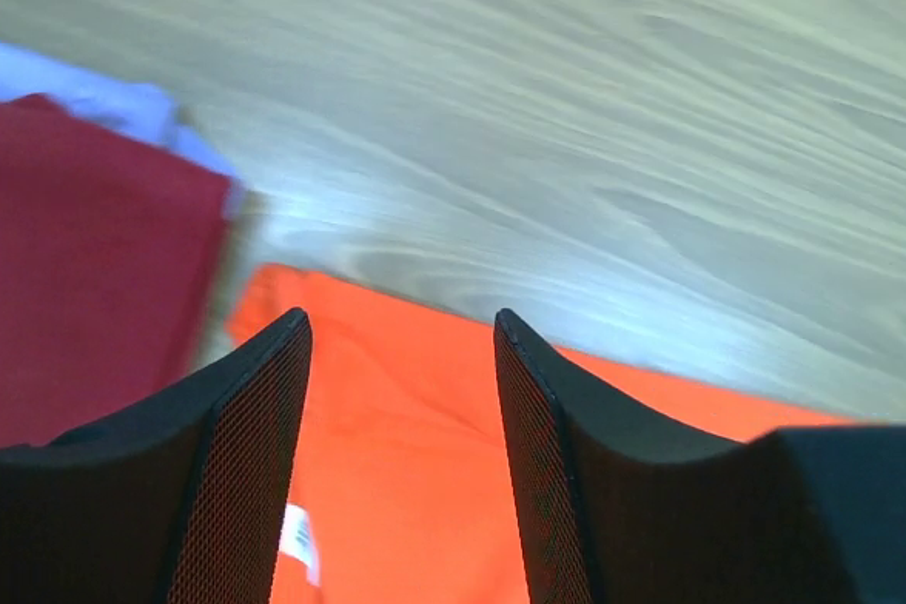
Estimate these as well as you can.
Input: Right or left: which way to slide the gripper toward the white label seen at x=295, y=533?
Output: I'm going with left.
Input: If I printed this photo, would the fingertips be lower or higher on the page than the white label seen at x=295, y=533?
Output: The fingertips are higher in the photo.
